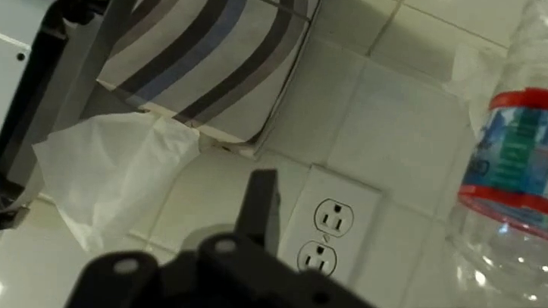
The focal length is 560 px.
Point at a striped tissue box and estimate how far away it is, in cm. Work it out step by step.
Location: (200, 63)
Opposite edges: (137, 2), (292, 69)
Apparent size = sqrt((292 - 137)^2 + (69 - 2)^2) = 169 px
True size: about 11.7 cm
Depth = focal length * true size / apparent size = 560 * 11.7 / 169 = 38.8 cm
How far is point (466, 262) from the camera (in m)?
0.20
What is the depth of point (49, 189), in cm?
39.2
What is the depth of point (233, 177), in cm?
48.5
